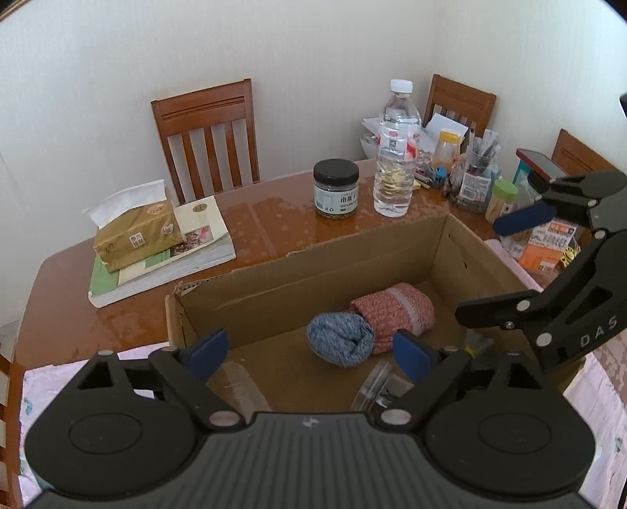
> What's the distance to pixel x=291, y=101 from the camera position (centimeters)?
107 cm
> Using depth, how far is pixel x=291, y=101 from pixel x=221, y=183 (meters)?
0.44 m
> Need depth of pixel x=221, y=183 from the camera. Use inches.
45 in
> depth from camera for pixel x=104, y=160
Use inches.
35 in
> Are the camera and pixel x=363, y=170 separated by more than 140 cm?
no
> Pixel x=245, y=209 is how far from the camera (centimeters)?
50 cm
